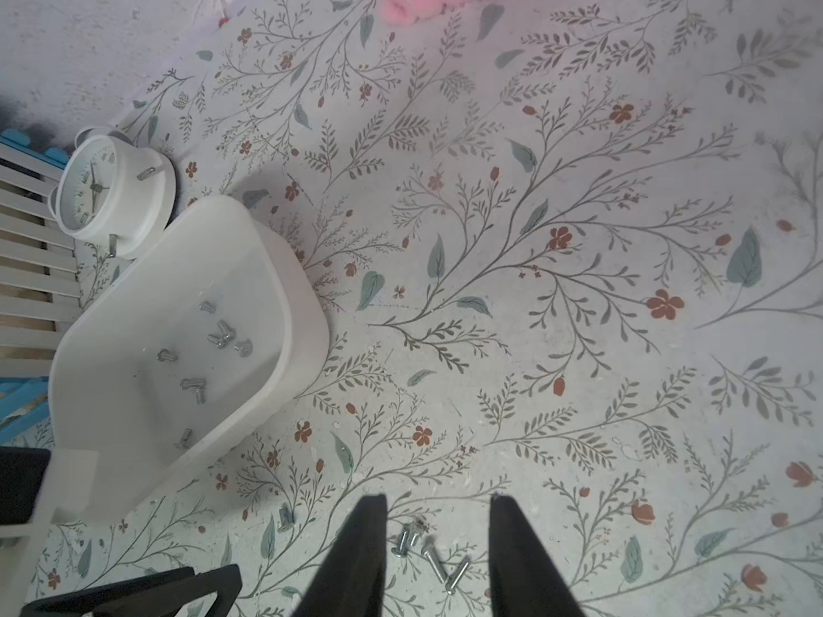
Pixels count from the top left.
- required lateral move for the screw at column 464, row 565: Right
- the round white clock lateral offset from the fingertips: Left by 309 millimetres
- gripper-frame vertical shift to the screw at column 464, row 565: Down by 168 millimetres
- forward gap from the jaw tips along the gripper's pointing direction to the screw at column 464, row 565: 89 millimetres
